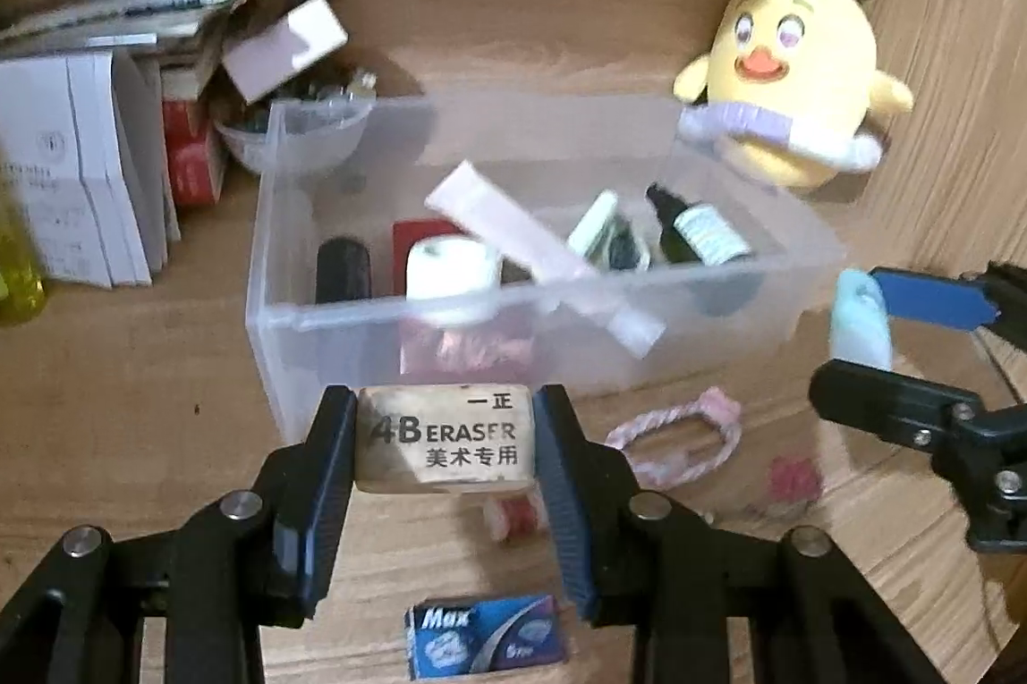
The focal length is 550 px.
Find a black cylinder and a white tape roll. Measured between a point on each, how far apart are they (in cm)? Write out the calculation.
Black cylinder: pixel (344, 268), depth ≈ 24.9 cm
White tape roll: pixel (452, 266), depth ≈ 22.8 cm
Difference in the image plane ≈ 4.9 cm
Depth difference = 24.9 - 22.8 = 2.1 cm
Total distance = √(difference in the image plane² + depth difference²) = √(4.9² + 2.1²) = 5.3 cm
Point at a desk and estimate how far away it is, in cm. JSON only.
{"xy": [89, 401], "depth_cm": 21.3}
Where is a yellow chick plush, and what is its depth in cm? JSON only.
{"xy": [792, 79], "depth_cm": 32.7}
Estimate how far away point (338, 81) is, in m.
0.347
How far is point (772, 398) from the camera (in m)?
0.237
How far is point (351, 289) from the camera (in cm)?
24.0
